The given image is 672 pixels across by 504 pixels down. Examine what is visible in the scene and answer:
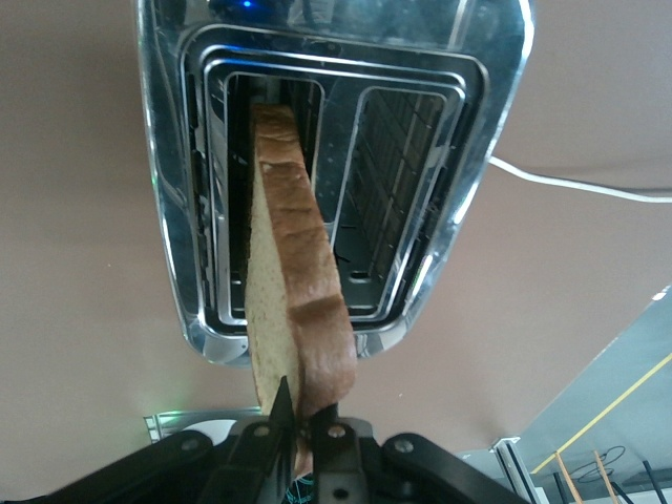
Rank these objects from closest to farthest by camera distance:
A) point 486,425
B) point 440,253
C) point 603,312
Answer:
1. point 440,253
2. point 603,312
3. point 486,425

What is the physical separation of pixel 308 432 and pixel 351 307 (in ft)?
0.436

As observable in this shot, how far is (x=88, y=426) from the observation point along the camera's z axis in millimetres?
614

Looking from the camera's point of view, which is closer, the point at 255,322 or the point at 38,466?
the point at 255,322

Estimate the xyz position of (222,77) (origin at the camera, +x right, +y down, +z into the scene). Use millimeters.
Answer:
(-43, -65, 148)

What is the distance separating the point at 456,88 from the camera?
0.165 m

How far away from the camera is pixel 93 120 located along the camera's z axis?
32.2 cm

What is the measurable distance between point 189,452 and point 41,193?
0.350 metres

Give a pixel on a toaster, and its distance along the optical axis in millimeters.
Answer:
(441, 252), 229 millimeters

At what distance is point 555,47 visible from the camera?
0.347m

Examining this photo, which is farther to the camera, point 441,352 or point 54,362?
point 441,352

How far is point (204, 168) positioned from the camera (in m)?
0.171

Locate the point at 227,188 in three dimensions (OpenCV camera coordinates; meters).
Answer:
(-0.049, -0.029, 0.180)

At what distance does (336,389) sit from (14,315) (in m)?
0.475

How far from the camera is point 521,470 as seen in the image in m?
0.953

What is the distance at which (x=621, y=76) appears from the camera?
14.72 inches

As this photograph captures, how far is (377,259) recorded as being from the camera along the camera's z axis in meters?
0.266

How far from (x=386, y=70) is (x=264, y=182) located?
0.063 metres
